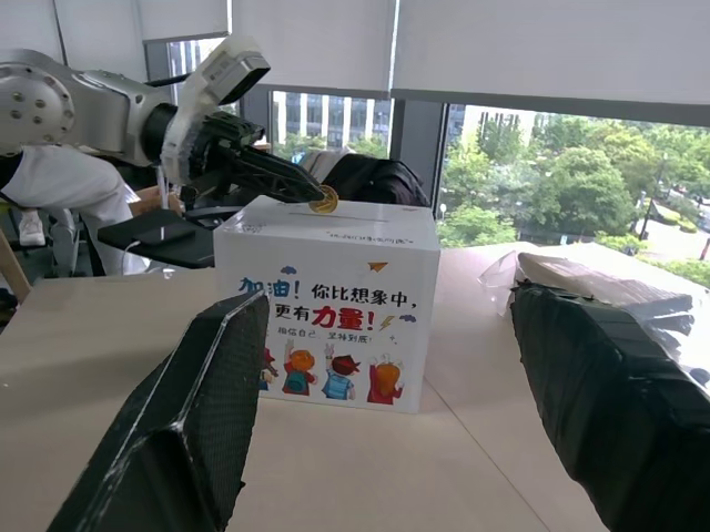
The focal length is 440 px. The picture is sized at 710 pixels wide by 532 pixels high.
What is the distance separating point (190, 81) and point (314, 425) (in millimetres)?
277

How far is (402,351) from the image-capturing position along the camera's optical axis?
0.34 metres

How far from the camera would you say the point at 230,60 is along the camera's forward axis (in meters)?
0.30

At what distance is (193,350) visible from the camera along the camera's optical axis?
0.228 ft

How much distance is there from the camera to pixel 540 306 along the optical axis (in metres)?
0.09

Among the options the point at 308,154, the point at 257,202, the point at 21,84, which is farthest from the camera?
the point at 308,154

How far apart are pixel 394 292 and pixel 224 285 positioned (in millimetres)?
136

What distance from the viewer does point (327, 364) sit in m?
0.35

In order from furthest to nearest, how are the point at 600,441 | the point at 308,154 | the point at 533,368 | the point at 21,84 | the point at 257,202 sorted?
the point at 308,154
the point at 257,202
the point at 21,84
the point at 533,368
the point at 600,441

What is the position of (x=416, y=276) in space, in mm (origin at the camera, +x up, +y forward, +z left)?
(-8, 317, -49)

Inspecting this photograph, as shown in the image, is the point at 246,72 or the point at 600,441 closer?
the point at 600,441

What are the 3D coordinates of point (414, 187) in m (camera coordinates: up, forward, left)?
(0.156, 0.876, -0.130)

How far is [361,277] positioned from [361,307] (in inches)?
0.94

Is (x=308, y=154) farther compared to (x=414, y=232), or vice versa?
(x=308, y=154)

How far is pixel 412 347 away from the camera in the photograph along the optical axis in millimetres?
333

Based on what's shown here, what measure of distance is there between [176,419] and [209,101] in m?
0.30

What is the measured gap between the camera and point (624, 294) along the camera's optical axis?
417 mm

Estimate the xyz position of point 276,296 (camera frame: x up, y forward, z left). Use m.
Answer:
(-0.024, 0.345, 0.057)

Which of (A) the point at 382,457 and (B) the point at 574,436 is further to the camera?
(A) the point at 382,457

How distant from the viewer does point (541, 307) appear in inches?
3.45

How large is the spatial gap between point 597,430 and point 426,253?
247mm

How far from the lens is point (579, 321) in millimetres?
75

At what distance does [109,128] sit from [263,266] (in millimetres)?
162
